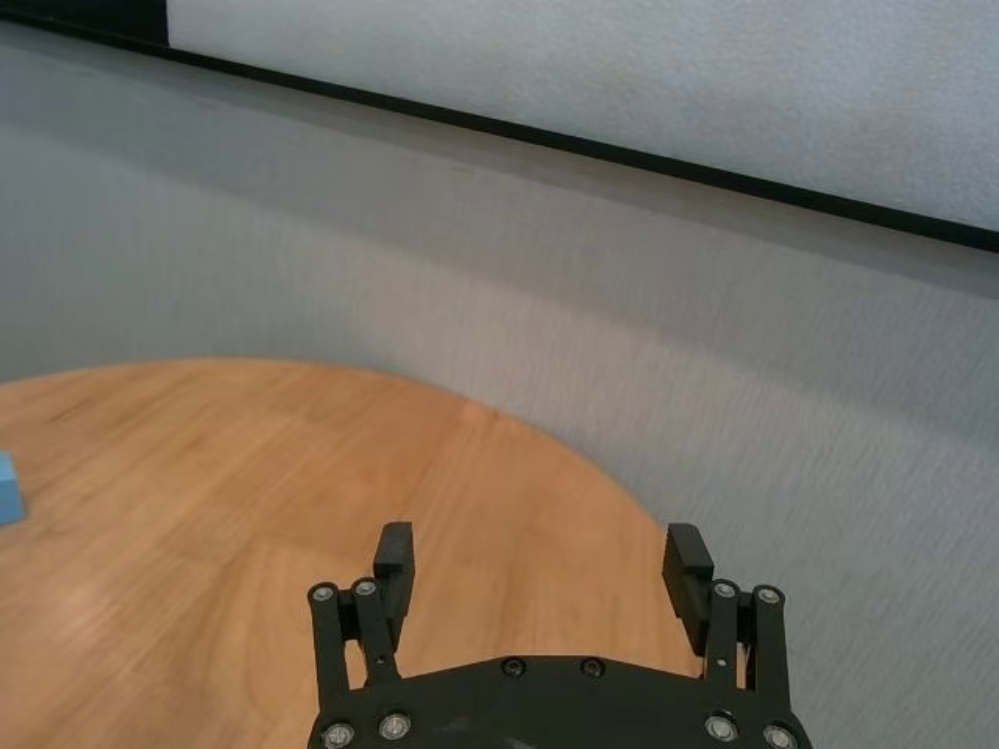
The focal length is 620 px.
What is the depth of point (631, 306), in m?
0.491
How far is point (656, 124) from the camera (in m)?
0.419
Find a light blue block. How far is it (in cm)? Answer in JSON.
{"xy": [11, 506], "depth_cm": 35.1}
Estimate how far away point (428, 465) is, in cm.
48.1
